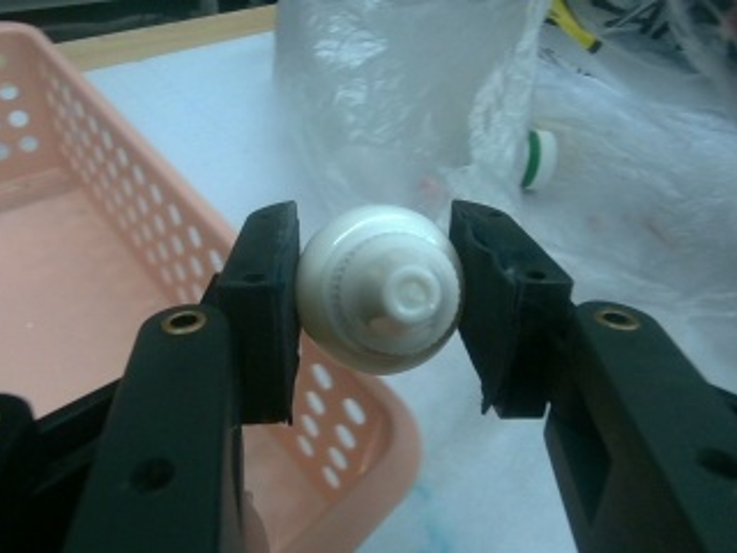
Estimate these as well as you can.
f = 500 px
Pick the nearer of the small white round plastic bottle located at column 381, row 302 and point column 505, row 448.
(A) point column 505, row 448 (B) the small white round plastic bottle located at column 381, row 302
(B) the small white round plastic bottle located at column 381, row 302
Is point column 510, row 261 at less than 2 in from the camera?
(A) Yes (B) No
(B) No
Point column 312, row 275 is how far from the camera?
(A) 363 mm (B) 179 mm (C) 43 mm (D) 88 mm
(D) 88 mm
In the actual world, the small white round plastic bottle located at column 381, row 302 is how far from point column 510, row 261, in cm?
2.1 cm
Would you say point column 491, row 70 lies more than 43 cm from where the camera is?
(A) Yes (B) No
(B) No
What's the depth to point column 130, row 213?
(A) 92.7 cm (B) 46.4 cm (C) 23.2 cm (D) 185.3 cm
(C) 23.2 cm
